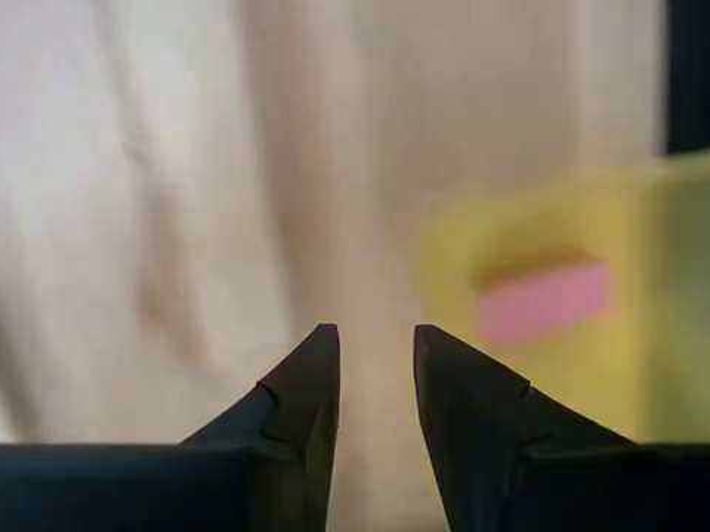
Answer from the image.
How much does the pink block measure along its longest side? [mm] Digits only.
62
